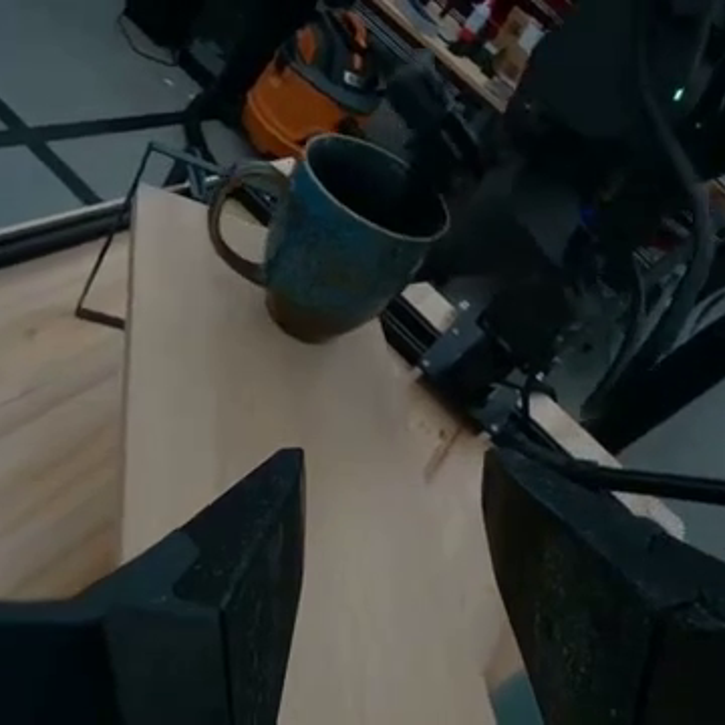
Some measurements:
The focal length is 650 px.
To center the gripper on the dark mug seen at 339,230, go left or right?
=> left
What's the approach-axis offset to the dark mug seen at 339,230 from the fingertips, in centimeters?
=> 27.2
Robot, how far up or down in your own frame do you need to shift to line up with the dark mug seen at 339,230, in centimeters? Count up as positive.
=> +0.4
